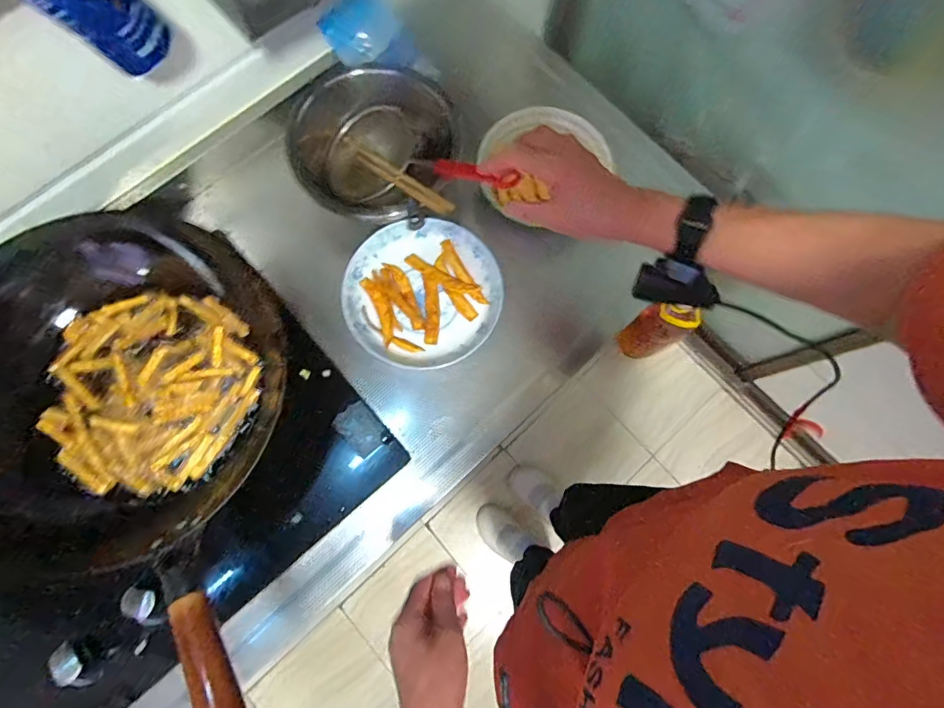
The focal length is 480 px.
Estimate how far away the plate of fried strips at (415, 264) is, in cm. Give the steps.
Edge pixels: (340, 294), (504, 294)
Actual size ≈ 21.0 cm
Size in pixels = 504 − 340 = 164 px
Depth = focal length × actual size / size in pixels = 480 × 21.0 / 164 = 61.5 cm
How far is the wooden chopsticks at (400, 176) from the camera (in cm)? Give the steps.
Edge pixels: (343, 139), (452, 213)
Actual size ≈ 16.4 cm
Size in pixels = √((452 − 343)² + (213 − 139)²) = 132 px
Depth = focal length × actual size / size in pixels = 480 × 16.4 / 132 = 59.6 cm
